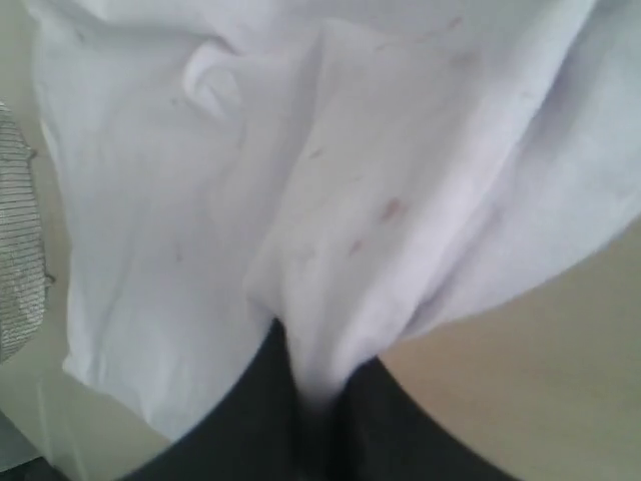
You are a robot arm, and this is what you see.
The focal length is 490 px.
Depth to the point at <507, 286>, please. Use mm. 166 mm.
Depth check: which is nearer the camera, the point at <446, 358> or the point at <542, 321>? The point at <542, 321>.
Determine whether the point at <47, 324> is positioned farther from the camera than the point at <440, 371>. Yes.
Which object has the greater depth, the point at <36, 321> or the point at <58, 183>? The point at <36, 321>.
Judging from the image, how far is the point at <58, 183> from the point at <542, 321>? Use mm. 380 mm.
